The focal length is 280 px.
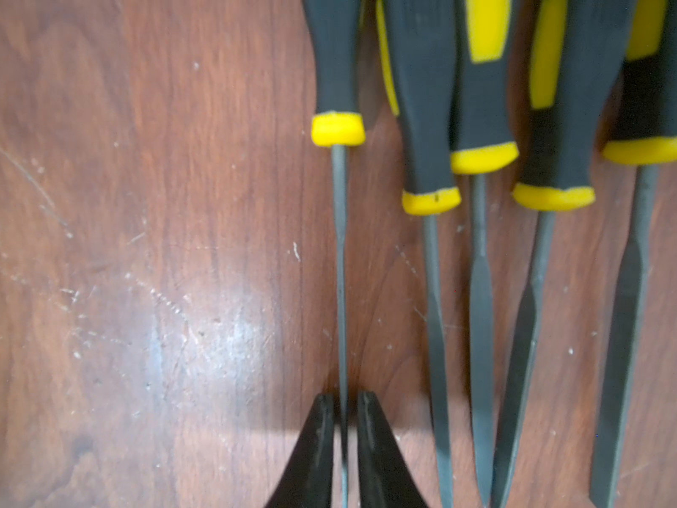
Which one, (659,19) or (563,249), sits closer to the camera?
(659,19)

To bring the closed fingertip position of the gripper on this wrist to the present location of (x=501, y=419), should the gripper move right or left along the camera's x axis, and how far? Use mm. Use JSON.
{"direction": "right", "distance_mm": 53}

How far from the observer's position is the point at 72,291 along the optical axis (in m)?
0.09

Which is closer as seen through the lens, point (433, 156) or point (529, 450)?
point (433, 156)

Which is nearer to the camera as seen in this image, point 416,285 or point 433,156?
point 433,156

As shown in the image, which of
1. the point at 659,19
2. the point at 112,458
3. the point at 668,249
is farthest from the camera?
the point at 112,458

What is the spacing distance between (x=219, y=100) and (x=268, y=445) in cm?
10.3

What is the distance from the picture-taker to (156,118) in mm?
76

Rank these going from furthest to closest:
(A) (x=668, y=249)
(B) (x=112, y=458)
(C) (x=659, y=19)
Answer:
(B) (x=112, y=458), (A) (x=668, y=249), (C) (x=659, y=19)

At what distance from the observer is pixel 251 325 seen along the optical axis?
0.09 meters

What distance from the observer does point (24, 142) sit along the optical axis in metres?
0.08

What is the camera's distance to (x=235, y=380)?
9.5cm

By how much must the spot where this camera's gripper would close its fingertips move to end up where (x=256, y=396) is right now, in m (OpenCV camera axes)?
(-0.031, -0.005, 0.000)

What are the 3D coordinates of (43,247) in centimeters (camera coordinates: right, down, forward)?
(-8.5, -0.2, 8.5)

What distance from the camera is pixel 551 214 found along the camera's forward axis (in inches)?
2.98

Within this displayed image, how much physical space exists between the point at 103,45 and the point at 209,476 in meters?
0.13

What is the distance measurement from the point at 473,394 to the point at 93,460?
0.436 ft

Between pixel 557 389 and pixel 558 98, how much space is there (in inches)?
3.39

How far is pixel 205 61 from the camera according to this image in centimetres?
7.3

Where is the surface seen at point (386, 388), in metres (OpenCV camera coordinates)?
(0.016, 0.042, 0.095)

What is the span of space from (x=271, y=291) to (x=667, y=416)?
14.4 centimetres

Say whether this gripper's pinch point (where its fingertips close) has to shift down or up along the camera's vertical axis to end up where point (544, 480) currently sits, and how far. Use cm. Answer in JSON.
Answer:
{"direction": "down", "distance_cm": 2.9}

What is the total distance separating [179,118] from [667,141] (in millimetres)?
119

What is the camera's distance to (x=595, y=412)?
0.10 metres

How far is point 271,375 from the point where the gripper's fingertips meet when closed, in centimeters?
2.9

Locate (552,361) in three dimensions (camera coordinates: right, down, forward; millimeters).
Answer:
(71, 33, 92)

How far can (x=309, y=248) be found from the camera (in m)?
0.08
